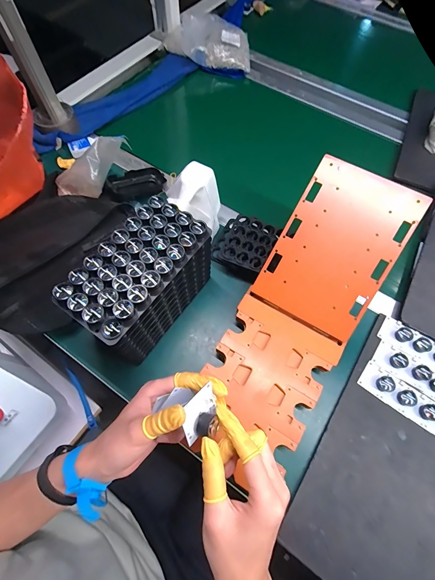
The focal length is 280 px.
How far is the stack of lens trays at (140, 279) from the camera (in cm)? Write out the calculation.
Opposite edges: (189, 213), (92, 334)
True span: about 22.6 cm
Span in the image = sqrt((189 - 92)^2 + (334 - 213)^2) = 155 px
Depth = focal length * true span / span in the image = 280 * 22.6 / 155 = 40.8 cm
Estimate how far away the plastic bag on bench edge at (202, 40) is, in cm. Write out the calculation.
Opposite edges: (167, 34), (249, 71)
True span: about 25.5 cm
Span in the image = sqrt((249 - 167)^2 + (71 - 34)^2) = 90 px
Depth = focal length * true span / span in the image = 280 * 25.5 / 90 = 79.3 cm
